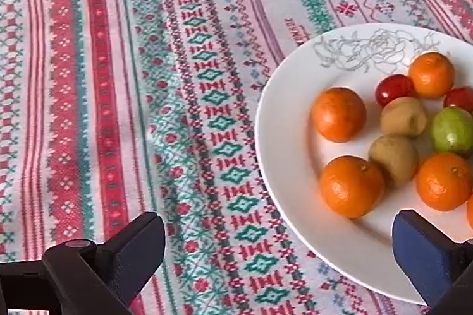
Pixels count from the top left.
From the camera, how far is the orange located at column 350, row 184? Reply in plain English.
It's about 22.8 cm away.
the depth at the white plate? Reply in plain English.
Around 31.5 cm.
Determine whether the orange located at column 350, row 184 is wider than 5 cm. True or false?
false
